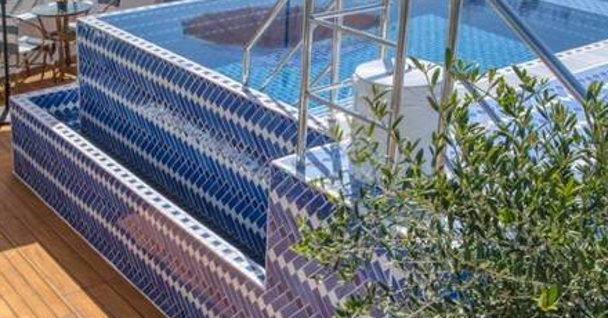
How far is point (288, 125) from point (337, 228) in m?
2.18

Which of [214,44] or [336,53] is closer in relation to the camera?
[336,53]

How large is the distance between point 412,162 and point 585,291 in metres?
0.45

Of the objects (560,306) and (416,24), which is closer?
(560,306)

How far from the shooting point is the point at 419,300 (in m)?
1.78

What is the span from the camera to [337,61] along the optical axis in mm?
3748

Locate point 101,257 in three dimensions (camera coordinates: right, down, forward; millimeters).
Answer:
(-1105, 540, 4856)

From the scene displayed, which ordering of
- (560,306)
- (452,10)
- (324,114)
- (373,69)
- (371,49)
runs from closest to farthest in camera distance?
(560,306) → (452,10) → (373,69) → (324,114) → (371,49)

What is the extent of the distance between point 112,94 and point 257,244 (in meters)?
1.68

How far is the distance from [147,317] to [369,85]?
1.89 metres

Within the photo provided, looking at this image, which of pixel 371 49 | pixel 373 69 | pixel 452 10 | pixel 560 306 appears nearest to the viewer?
pixel 560 306

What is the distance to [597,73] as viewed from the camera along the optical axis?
449 centimetres

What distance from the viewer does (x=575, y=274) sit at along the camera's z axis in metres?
1.49

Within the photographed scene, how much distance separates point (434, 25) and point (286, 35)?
3.93ft

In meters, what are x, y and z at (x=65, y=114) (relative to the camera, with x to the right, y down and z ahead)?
(-1.65, -0.31, 6.20)

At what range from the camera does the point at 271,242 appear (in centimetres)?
362

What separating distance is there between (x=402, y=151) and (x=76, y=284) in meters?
3.15

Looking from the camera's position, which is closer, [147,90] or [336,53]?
[336,53]

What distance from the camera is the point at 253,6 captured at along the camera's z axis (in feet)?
21.4

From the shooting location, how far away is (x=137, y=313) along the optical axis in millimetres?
4343

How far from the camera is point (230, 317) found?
3938 mm

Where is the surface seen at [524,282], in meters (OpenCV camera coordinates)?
(0.38, 0.21, 1.51)

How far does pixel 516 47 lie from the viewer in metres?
5.72
